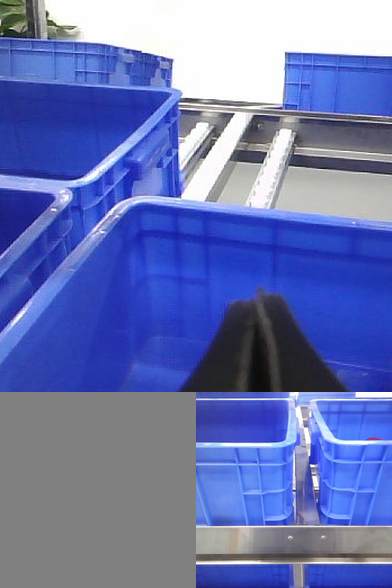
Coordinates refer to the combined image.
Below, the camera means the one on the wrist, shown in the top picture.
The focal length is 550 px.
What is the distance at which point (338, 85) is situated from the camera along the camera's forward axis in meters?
1.429

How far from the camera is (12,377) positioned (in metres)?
0.358

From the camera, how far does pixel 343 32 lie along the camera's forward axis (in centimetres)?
199.3

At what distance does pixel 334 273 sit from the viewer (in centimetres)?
48.8

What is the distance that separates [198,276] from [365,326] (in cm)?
16.3

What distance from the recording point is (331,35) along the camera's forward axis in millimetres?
2010

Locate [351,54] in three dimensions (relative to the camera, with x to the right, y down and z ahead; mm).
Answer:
(400, -366, 1403)

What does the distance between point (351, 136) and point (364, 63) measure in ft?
1.261

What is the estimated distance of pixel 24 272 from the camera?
1.504ft

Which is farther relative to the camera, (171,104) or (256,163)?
(256,163)

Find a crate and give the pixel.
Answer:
[147,219]

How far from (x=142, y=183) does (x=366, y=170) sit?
0.586 meters

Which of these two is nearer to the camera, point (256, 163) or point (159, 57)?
point (256, 163)

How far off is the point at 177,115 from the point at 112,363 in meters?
0.387

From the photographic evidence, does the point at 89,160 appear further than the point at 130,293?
Yes

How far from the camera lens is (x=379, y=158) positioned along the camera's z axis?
1.096 m

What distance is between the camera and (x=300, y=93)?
145.8cm

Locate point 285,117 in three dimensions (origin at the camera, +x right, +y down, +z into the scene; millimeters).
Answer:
(185, -162, 1133)
